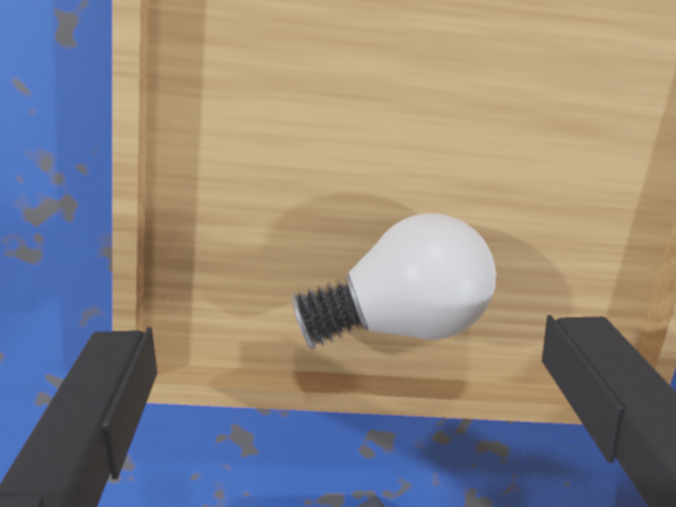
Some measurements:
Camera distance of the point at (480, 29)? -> 14.4 cm
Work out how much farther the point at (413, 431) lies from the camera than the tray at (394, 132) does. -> 3.3 cm
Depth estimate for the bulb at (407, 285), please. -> 13.5 cm
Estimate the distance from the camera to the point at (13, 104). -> 14.2 cm
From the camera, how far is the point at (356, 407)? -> 16.3 cm
